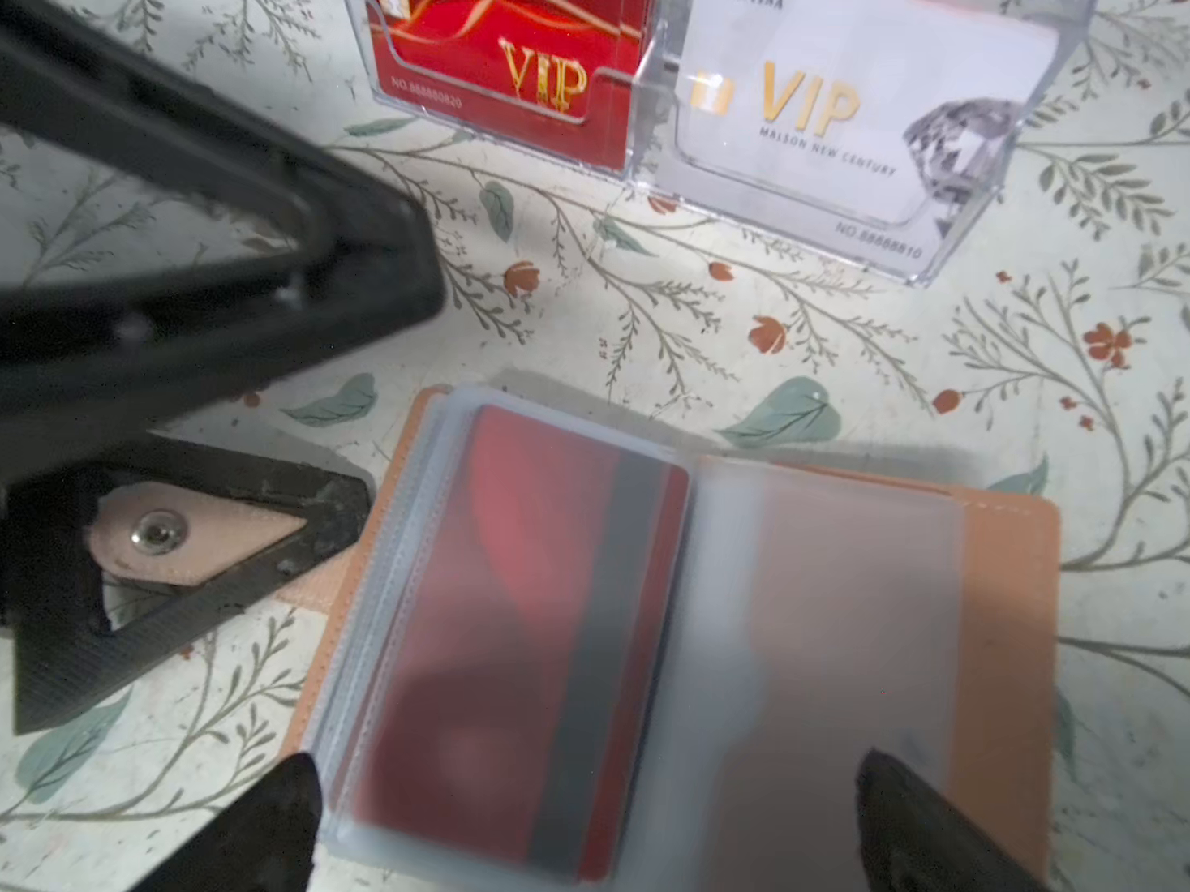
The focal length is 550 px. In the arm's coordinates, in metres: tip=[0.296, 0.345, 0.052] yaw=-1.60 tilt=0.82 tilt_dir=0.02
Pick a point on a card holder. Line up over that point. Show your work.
Card holder: pixel (1007, 590)
Spot straight below the gripper: (590, 769)
Gap right in the image ≈ 0.084 m
Gap up in the image ≈ 0.031 m
Image right, in the arm's axes = (cos(yaw), sin(yaw)) = (cos(-1.60), sin(-1.60)) = (-0.029, -1.000)
Image up, in the arm's axes = (-sin(yaw), cos(yaw)) = (1.000, -0.029)
Move = gap right * image right + gap up * image up = 0.084 * (-0.029, -1.000) + 0.031 * (1.000, -0.029) = (0.029, -0.085) m
New position = tip + move = (0.296, 0.345) + (0.029, -0.085) = (0.325, 0.260) m
Length of the move = sqrt(0.029^2 + (-0.085)^2) = 0.090 m
Lined up before moving (within 0.02 m)? 0.090 >= 0.02, so no
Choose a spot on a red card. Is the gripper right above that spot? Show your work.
Red card: pixel (515, 606)
Spot straight below the gripper: (590, 769)
Gap right in the image ≈ -0.017 m
Gap up in the image ≈ 0.031 m
Image right, in the arm's axes = (cos(yaw), sin(yaw)) = (cos(-1.60), sin(-1.60)) = (-0.029, -1.000)
Image up, in the arm's axes = (-sin(yaw), cos(yaw)) = (1.000, -0.029)
Move = gap right * image right + gap up * image up = -0.017 * (-0.029, -1.000) + 0.031 * (1.000, -0.029) = (0.031, 0.016) m
New position = tip + move = (0.296, 0.345) + (0.031, 0.016) = (0.327, 0.361) m
Length of the move = sqrt(0.031^2 + 0.016^2) = 0.035 m
Lined up (within 0.02 m)? 0.035 >= 0.02, so no
